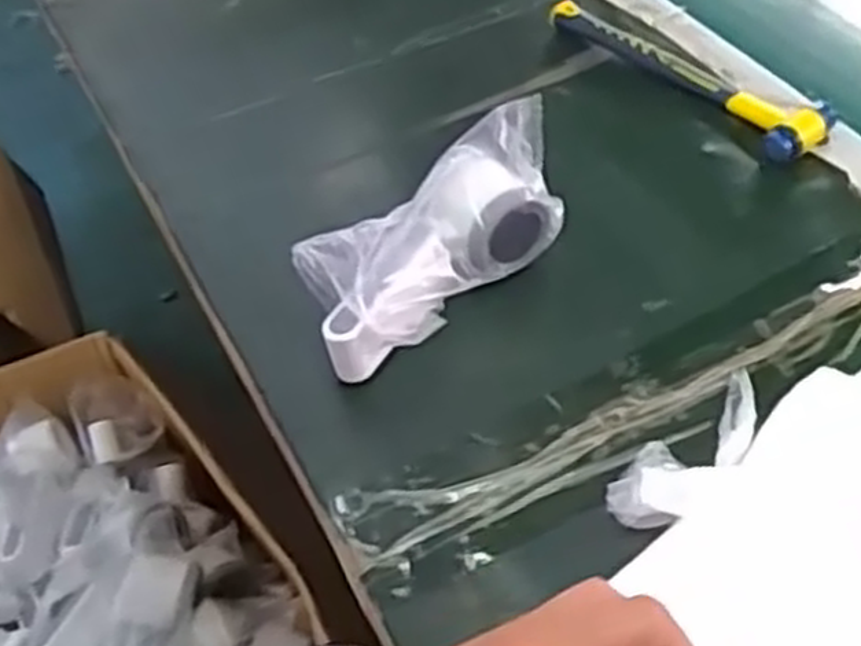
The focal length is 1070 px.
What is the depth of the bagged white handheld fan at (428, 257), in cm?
62.9
